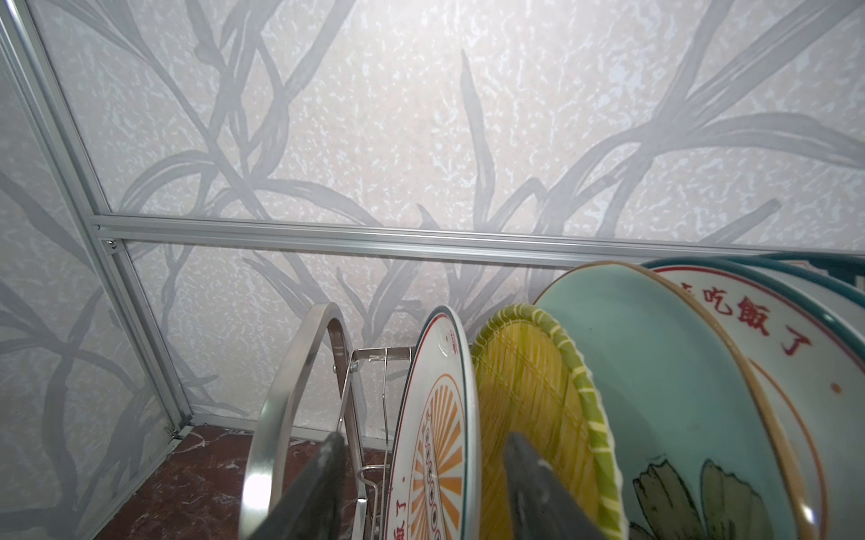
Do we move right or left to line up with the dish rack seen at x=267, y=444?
left
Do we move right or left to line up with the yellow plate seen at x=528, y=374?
right
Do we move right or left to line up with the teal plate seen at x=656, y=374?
right
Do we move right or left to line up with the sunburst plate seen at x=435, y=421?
right
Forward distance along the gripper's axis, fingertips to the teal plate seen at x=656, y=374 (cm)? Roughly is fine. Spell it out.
four centimetres
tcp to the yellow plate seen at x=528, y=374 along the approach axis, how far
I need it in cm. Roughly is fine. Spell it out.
eight centimetres
